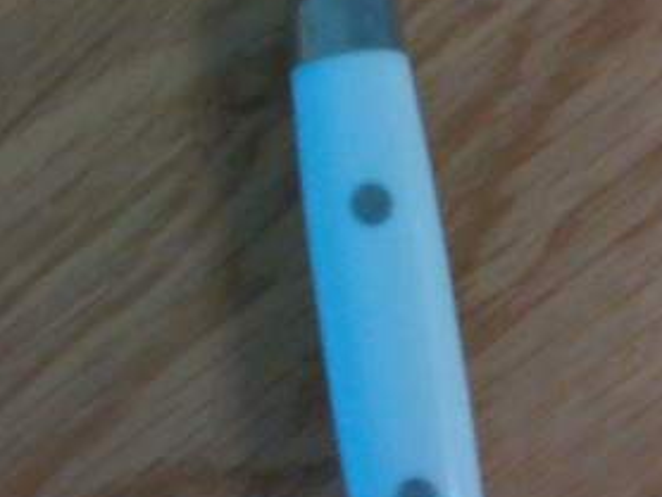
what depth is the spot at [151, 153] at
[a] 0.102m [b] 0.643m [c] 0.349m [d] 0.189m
d
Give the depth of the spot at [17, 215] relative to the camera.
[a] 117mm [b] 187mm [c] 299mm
b
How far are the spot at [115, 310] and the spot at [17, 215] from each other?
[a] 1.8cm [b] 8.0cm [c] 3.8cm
a
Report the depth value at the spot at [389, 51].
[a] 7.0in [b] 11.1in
a
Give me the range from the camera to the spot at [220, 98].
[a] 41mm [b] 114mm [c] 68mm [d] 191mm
d
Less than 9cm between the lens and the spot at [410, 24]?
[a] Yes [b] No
b
